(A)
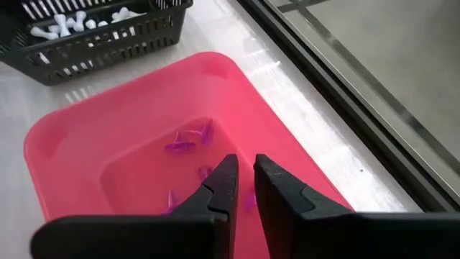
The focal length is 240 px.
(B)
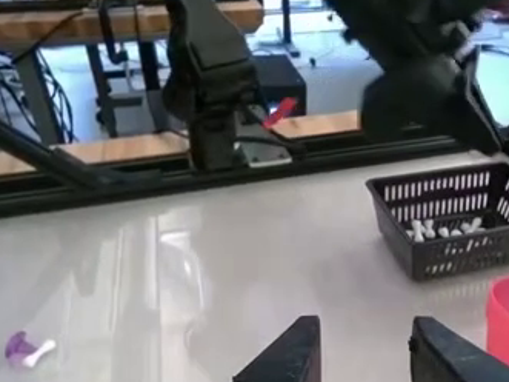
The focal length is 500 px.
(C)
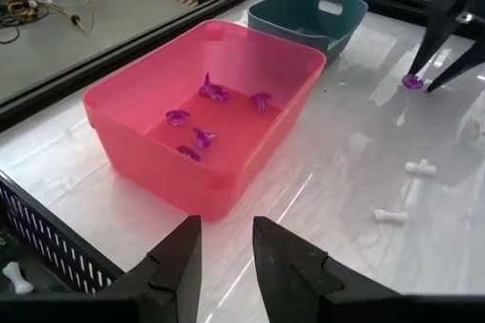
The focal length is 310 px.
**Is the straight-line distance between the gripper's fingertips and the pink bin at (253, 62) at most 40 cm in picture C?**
Yes

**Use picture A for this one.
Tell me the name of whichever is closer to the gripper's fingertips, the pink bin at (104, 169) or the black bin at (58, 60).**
The pink bin

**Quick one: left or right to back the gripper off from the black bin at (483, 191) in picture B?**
Left

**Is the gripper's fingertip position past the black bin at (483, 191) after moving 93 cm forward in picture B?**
Yes

